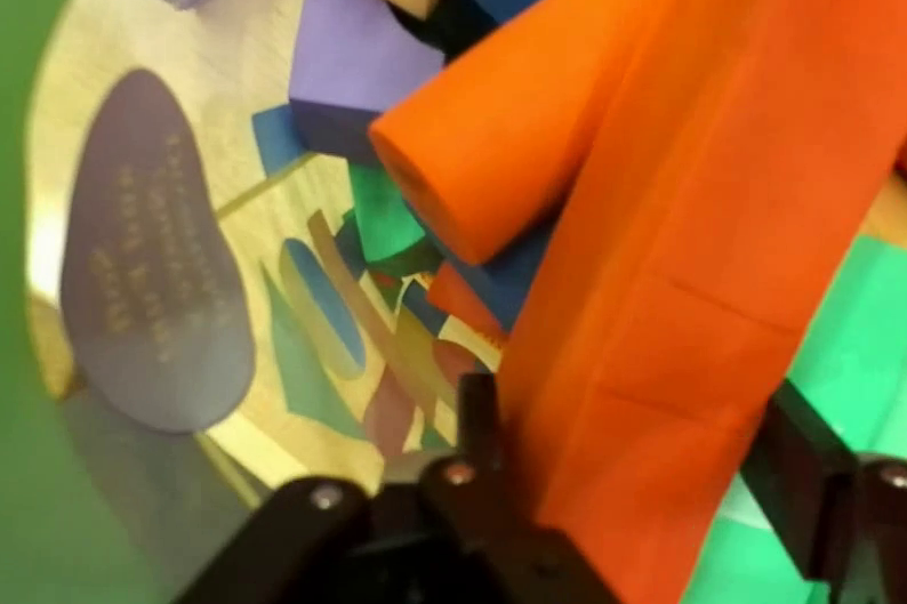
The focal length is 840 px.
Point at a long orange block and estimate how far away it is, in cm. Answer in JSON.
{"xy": [792, 53], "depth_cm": 13.0}
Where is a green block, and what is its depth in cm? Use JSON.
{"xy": [401, 255], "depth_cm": 25.3}
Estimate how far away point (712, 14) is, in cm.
13.7
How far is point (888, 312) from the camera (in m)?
0.169
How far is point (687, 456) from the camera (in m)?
0.148
